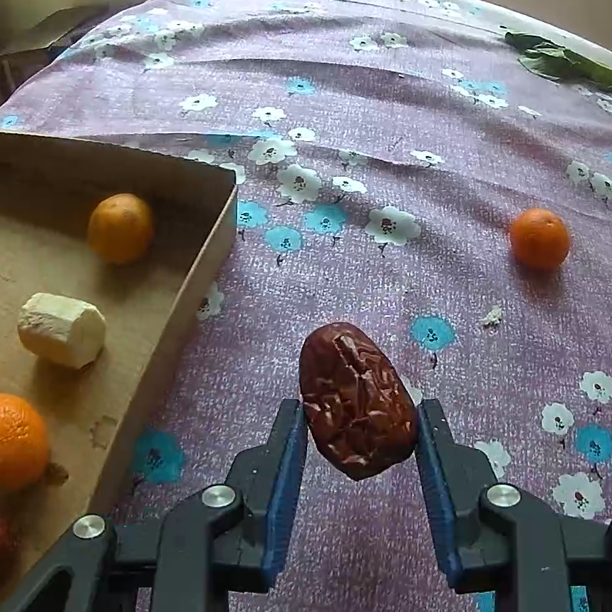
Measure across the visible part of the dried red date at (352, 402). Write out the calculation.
True size ≈ 4.3 cm
Opposite edges: (314, 331), (388, 468)
Size in the image = √((388 - 314)² + (468 - 331)²) = 156 px
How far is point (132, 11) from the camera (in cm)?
34.9
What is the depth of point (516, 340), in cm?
20.0
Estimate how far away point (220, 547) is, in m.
0.068
